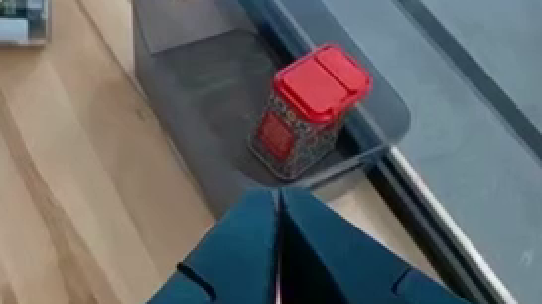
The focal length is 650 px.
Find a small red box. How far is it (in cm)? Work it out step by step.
Pixel: (320, 88)
Opposite edges: (268, 165), (342, 52)
Span in pixels = √((342 - 268)² + (165 - 52)²) = 135 px
True span ≈ 9.8 cm
Depth = focal length · true span / span in pixels = 650 · 9.8 / 135 = 47.2 cm
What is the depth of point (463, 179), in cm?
163.0
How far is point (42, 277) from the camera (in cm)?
41.6
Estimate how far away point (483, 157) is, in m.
1.684
